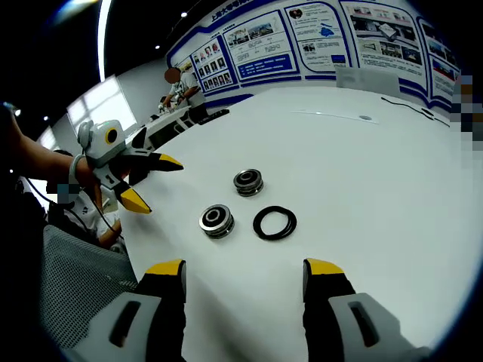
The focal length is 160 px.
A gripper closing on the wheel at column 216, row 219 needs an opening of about 39 millimetres.
